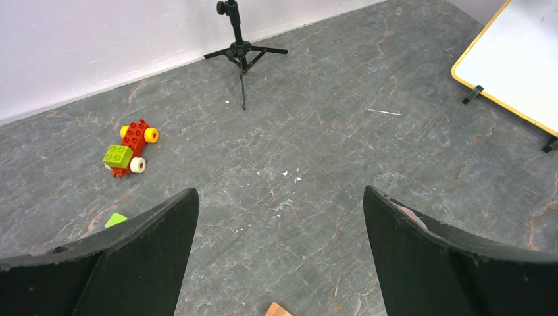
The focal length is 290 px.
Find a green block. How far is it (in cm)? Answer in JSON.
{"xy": [117, 158], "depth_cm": 45.6}
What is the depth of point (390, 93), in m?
0.57
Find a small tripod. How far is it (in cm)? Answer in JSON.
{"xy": [227, 52], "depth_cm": 56.6}
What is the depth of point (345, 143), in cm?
51.3
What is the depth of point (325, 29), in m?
0.68
